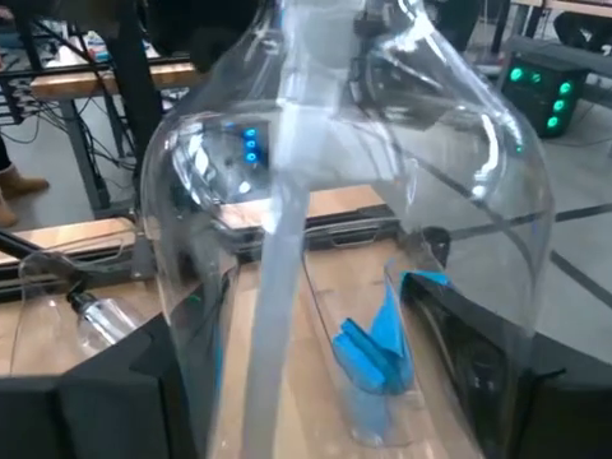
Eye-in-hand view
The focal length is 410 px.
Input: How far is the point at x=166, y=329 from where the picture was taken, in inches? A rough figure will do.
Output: 3
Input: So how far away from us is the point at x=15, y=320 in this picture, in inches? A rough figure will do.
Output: 22
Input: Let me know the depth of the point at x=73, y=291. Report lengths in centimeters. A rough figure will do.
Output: 57
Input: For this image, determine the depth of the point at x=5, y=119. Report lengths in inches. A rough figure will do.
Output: 80
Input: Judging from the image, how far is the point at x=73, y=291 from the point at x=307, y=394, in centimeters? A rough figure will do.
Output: 37
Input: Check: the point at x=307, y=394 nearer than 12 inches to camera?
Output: No
